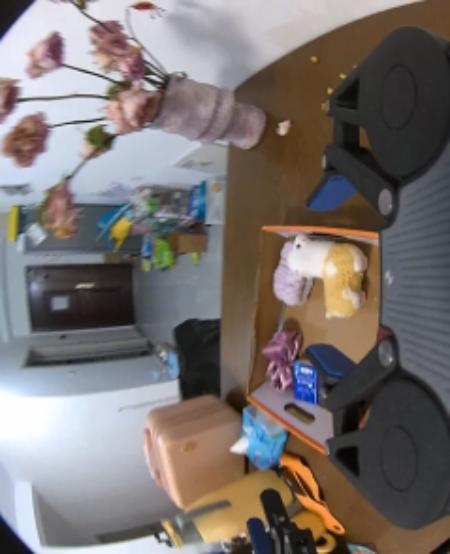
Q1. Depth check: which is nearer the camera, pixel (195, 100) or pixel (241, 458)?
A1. Pixel (195, 100).

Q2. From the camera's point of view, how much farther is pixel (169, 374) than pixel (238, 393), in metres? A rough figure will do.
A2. Around 2.3 m.

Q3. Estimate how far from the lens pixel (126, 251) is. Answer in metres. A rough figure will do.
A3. Around 2.9 m.

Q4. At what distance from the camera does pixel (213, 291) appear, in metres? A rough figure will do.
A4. Around 2.2 m.

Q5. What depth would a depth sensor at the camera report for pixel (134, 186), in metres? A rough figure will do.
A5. Around 1.8 m.

